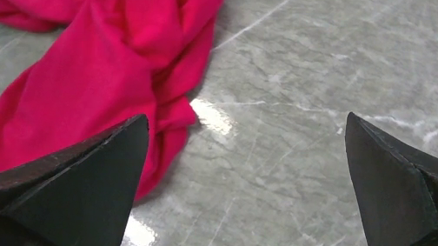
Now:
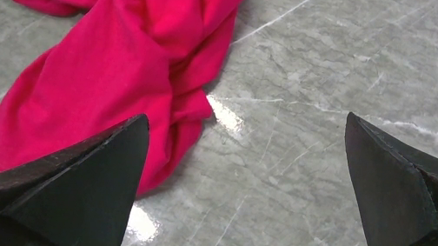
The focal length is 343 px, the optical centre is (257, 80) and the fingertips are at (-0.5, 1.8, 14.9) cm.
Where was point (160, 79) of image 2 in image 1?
[143, 89]
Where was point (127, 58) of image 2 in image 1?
[109, 71]
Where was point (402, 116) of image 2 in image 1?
[381, 111]
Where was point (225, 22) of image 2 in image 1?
[204, 29]
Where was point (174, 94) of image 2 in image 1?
[158, 103]
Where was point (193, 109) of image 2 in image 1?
[177, 117]
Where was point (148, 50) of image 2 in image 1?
[129, 62]
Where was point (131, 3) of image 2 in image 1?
[110, 16]
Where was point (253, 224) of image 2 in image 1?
[242, 225]
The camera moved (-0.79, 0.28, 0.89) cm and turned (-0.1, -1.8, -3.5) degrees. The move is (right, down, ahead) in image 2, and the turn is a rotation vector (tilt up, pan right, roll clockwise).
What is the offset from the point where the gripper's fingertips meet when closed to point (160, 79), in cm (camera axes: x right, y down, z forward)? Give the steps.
In image 1: (143, 89)
Lens distortion: small
With the camera's turn undone = (143, 89) rotated by (0.1, 1.8, 3.5) degrees = (155, 82)
Shift in x = 155 - 160 = -5 px, too small to triangulate
Depth by eye ≈ 31.1 cm
Right of the camera = (x - centre x) · depth / focal length = (160 - 257) · 31.1 / 343 = -8.8 cm
Down from the camera = (y - centre y) · depth / focal length = (79 - 80) · 31.1 / 343 = -0.1 cm
Offset = (right, down, depth) - fingertips = (-8.8, -0.1, 31.1) - (-0.5, 1.8, 14.9) = (-8.3, -1.9, 16.2) cm
Would the fingertips close on that exact spot? no
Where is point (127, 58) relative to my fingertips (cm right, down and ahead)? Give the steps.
In image 1: (109, 71)
Lens distortion: small
With the camera's turn undone = (109, 71) rotated by (0.1, 1.8, 3.5) degrees = (122, 62)
Shift in x = 122 - 127 = -5 px, too small to triangulate
Depth by eye ≈ 31.6 cm
Right of the camera = (x - centre x) · depth / focal length = (127 - 257) · 31.6 / 343 = -12.0 cm
Down from the camera = (y - centre y) · depth / focal length = (58 - 80) · 31.6 / 343 = -2.0 cm
Offset = (right, down, depth) - fingertips = (-12.0, -2.0, 31.6) - (-0.5, 1.8, 14.9) = (-11.5, -3.8, 16.7) cm
Would the fingertips close on that exact spot? no
